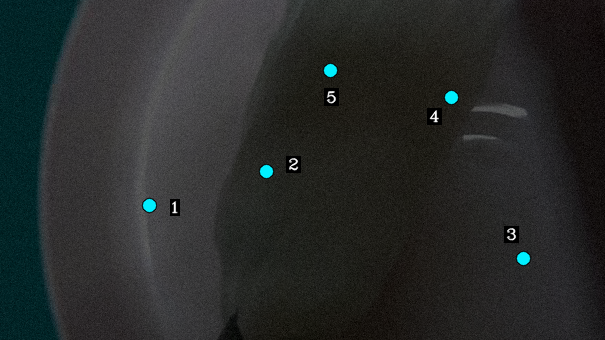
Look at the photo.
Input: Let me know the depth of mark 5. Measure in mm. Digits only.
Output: 99
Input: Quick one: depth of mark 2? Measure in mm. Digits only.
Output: 102
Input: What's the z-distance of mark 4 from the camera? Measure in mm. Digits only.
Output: 98
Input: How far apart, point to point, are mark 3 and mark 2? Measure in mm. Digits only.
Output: 58
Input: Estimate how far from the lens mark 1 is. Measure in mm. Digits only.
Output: 105
